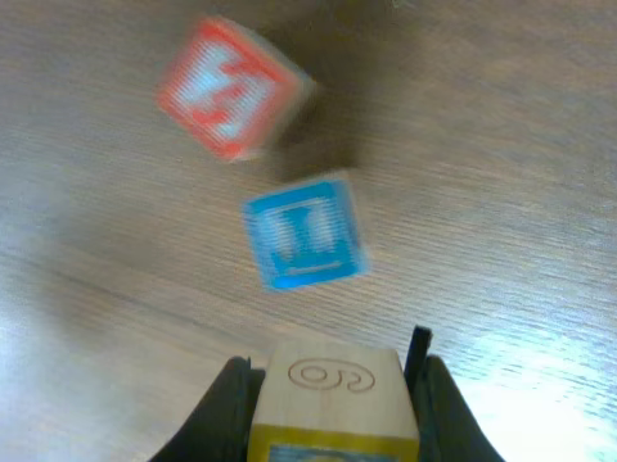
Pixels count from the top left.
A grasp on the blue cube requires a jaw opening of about 33 millimeters.
